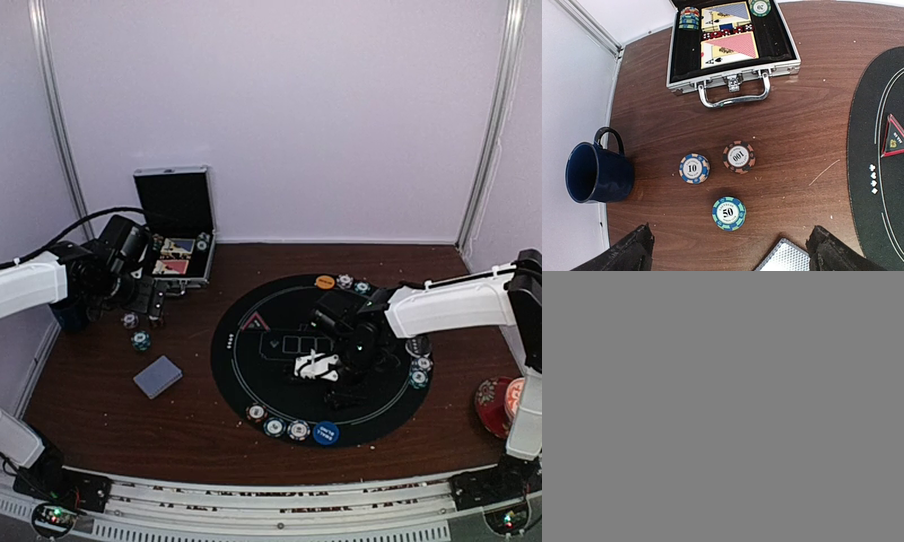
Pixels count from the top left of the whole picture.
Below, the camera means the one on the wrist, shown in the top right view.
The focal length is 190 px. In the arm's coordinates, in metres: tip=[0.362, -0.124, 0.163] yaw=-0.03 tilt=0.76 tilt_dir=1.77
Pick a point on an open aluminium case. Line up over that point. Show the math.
Open aluminium case: pixel (731, 85)
Going straight down, the gripper lands at: (753, 216)
Error right in the picture: about -0.023 m
Error up in the picture: about 0.178 m
Picture right, in the arm's axes = (cos(yaw), sin(yaw)) = (cos(-0.03), sin(-0.03)) = (1.000, -0.030)
Picture up, in the arm's axes = (-sin(yaw), cos(yaw)) = (0.030, 1.000)
Move = error right * picture right + error up * picture up = -0.023 * (1.000, -0.030) + 0.178 * (0.030, 1.000) = (-0.018, 0.179) m
Target = tip + move = (0.362, -0.124) + (-0.018, 0.179) = (0.344, 0.055) m
Distance to move = sqrt((-0.018)^2 + 0.179^2) = 0.180 m
Lined up before moving (within 0.02 m)? 0.180 >= 0.02, so no
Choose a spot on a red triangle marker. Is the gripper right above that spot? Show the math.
Red triangle marker: pixel (894, 138)
Going straight down, the gripper lands at: (753, 216)
Error right in the picture: about 0.217 m
Error up in the picture: about 0.091 m
Picture right, in the arm's axes = (cos(yaw), sin(yaw)) = (cos(-0.03), sin(-0.03)) = (1.000, -0.030)
Picture up, in the arm's axes = (-sin(yaw), cos(yaw)) = (0.030, 1.000)
Move = error right * picture right + error up * picture up = 0.217 * (1.000, -0.030) + 0.091 * (0.030, 1.000) = (0.220, 0.084) m
Target = tip + move = (0.362, -0.124) + (0.220, 0.084) = (0.582, -0.040) m
Distance to move = sqrt(0.220^2 + 0.084^2) = 0.235 m
Lined up (within 0.02 m)? 0.235 >= 0.02, so no
